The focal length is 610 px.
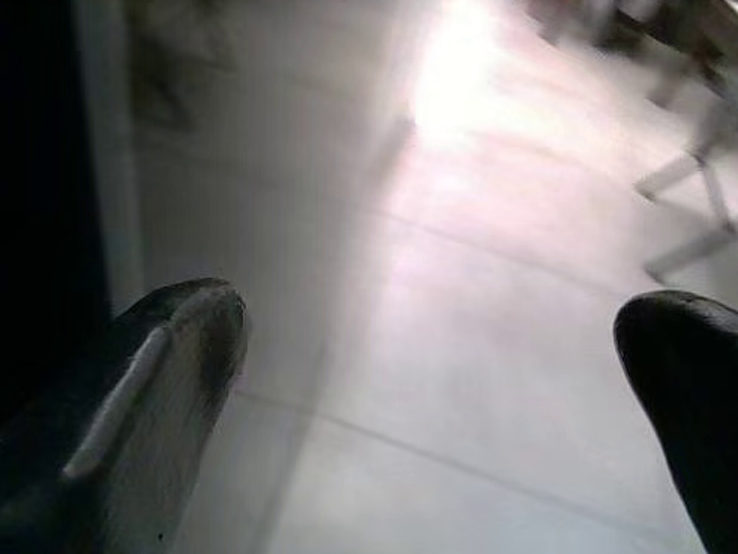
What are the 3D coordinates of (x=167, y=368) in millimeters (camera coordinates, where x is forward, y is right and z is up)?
(73, -24, -11)

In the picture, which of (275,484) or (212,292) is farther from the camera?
(275,484)

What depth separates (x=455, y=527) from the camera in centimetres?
88.7

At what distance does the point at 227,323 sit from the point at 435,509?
2.882 feet

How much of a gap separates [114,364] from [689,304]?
7.7 cm

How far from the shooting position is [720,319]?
7.9 centimetres

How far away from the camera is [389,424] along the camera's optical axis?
0.978m

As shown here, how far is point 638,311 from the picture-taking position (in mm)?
96

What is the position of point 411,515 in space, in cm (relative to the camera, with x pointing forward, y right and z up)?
(88.9, 6.3, -34.9)

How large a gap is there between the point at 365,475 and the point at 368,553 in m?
0.110

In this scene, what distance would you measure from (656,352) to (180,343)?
0.226ft

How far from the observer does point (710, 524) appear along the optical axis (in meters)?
0.077

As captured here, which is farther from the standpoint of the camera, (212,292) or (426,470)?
(426,470)

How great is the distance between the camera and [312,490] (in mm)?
894

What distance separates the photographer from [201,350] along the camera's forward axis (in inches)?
3.38

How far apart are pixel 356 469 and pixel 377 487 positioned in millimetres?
41

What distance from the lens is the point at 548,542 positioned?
35.11 inches

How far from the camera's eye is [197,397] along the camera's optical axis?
0.277 ft

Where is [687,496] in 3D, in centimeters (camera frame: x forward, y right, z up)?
(8.3, 4.4, -3.1)

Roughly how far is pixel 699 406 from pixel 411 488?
88.8 centimetres
